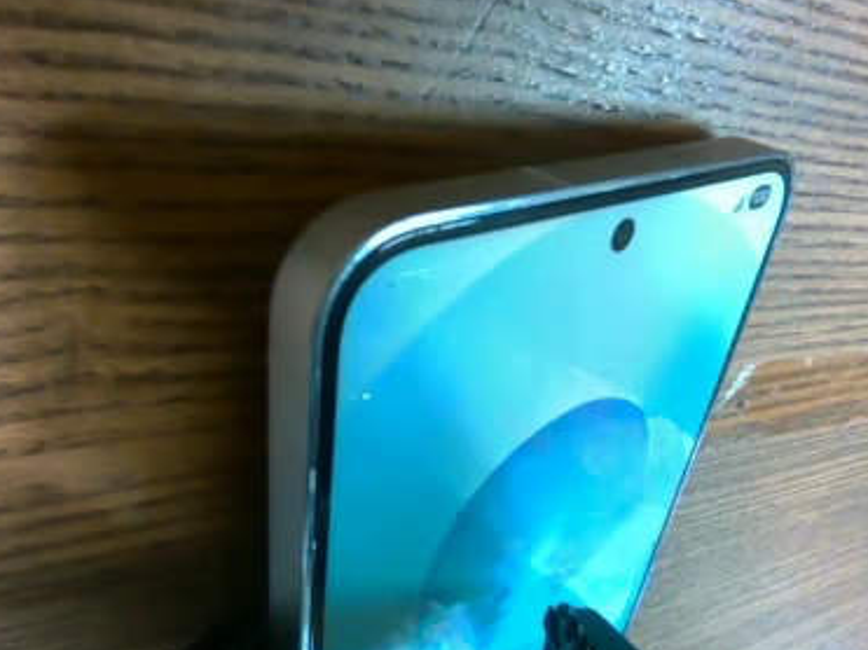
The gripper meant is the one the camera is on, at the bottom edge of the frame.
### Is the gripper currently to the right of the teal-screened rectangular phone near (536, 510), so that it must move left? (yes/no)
no

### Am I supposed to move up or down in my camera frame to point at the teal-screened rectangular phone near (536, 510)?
Direction: up.

